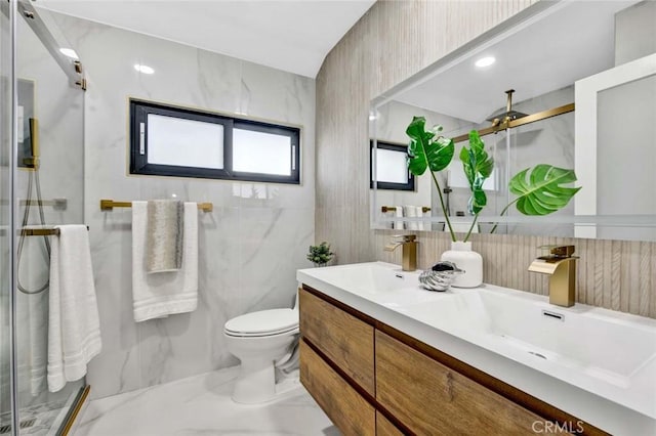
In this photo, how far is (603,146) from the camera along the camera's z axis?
0.77 meters

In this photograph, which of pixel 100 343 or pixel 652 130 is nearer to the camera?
pixel 652 130

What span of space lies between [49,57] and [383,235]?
1818mm

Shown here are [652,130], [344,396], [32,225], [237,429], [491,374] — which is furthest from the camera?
[237,429]

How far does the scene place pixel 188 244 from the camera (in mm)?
1832

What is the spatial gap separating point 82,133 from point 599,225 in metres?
2.38

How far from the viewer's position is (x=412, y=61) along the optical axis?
4.49 feet

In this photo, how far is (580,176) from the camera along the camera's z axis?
0.80m

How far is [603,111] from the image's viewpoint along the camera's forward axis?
2.53ft

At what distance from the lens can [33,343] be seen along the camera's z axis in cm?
115

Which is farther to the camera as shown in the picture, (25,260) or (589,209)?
(25,260)

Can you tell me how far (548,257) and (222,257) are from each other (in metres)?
1.84

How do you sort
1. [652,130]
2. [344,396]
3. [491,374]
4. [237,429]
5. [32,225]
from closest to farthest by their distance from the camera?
[491,374] < [652,130] < [344,396] < [32,225] < [237,429]

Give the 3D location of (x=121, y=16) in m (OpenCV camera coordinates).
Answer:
(-1.22, -1.19, 1.67)

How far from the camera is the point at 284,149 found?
2.29 meters

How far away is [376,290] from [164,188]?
1.48 meters

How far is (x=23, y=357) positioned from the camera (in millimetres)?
1085

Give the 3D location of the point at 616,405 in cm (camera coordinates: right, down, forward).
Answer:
(38, 25, 38)

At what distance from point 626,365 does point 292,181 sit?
2014mm

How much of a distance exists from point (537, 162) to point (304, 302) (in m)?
1.03

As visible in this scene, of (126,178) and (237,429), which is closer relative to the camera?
(237,429)

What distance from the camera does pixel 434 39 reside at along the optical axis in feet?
4.10

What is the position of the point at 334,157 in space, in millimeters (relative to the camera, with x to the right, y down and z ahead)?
(48, -438, 2035)
